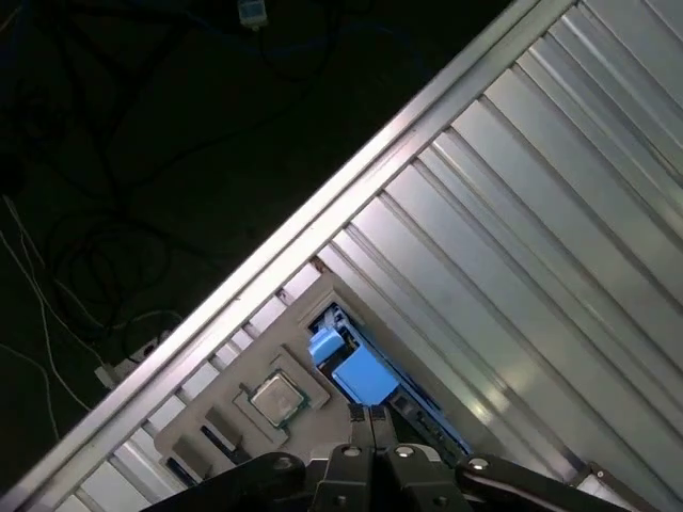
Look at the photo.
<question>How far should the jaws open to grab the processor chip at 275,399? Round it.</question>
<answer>4 cm</answer>
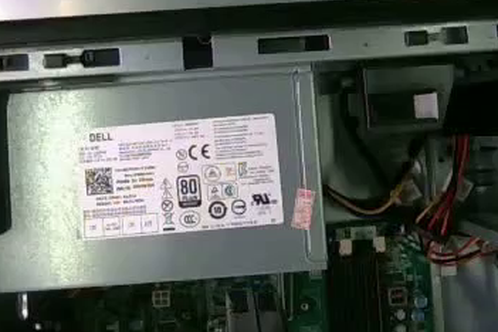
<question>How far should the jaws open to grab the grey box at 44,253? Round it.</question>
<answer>8 cm</answer>
